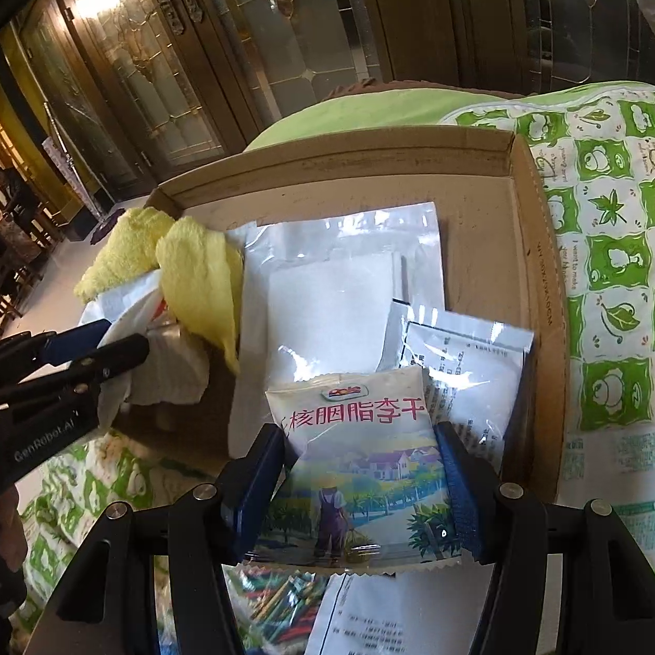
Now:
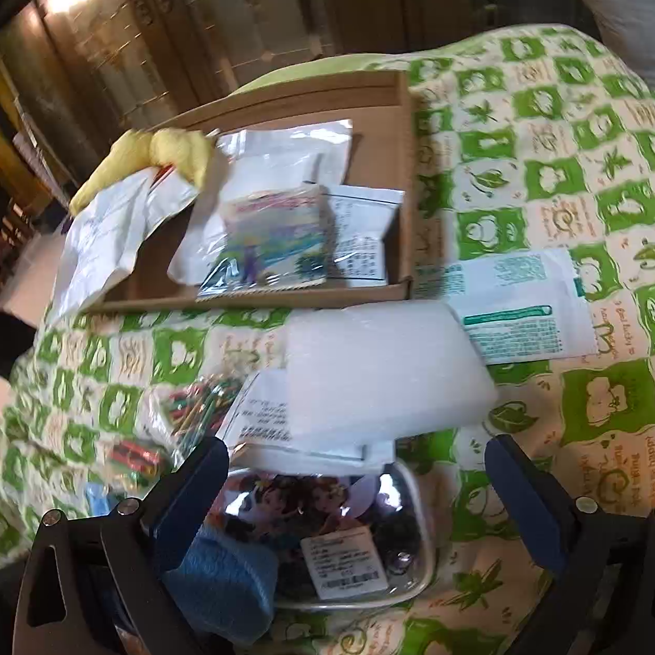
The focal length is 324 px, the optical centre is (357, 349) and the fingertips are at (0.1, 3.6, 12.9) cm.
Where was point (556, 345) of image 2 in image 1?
out of view
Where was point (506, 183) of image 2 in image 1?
[637, 323]
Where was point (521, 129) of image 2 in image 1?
[654, 244]
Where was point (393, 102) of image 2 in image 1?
[503, 172]
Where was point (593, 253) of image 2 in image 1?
out of view
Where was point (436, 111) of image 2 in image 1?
[553, 193]
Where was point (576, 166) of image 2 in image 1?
out of view
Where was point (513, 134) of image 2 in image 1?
[646, 249]
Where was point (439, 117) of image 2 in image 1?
[560, 205]
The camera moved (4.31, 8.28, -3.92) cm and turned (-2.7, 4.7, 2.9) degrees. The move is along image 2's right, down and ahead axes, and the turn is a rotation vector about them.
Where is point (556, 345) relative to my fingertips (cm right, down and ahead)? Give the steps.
Match in image 1: out of view, so can't triangulate
Depth ~ 13.6 cm
Right of the camera ~ 9.6 cm
Down from the camera ~ -0.2 cm
From the fingertips = (right, down, depth) - fingertips = (9.6, -0.2, 13.6) - (0.1, 3.6, 12.9) = (9.5, -3.8, 0.7) cm
Between the fingers? no
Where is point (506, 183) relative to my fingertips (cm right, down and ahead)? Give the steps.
Match in image 1: (637, 323)
Lens distortion: too large to triangulate
Depth ~ 17.9 cm
Right of the camera ~ 9.9 cm
Down from the camera ~ -11.1 cm
From the fingertips = (right, down, depth) - fingertips = (9.9, -11.1, 17.9) - (0.1, 3.6, 12.9) = (9.8, -14.7, 5.0) cm
Between the fingers? no
